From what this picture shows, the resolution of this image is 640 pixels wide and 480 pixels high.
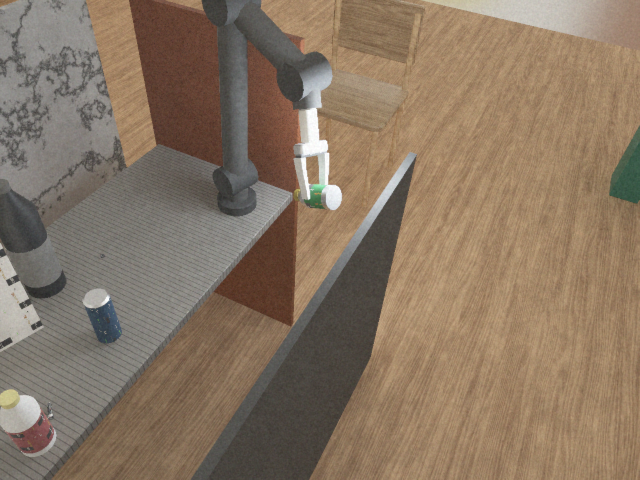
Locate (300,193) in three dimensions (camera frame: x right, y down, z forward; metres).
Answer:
(-0.046, -0.110, 1.233)

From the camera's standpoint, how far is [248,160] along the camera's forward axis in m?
1.44

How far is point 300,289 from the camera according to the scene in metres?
2.17

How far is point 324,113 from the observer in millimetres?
2328

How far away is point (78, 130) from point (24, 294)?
0.73 m

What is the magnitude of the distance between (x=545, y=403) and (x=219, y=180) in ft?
4.55

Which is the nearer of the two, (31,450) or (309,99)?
(31,450)

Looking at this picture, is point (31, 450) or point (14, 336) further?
point (14, 336)

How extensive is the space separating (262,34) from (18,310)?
0.78 m

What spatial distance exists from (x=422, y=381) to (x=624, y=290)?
1.08 m

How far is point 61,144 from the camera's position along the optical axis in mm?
1601

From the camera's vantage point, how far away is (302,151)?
1171 millimetres

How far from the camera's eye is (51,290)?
48.39 inches

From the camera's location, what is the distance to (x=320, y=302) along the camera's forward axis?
3.123 feet

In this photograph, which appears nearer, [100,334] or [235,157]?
[100,334]

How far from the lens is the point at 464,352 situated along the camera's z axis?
1997mm

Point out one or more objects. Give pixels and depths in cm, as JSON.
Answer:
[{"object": "bottle", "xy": [29, 244], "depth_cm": 112.1}]

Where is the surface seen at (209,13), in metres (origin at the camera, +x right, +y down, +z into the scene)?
(-0.234, -0.480, 1.100)
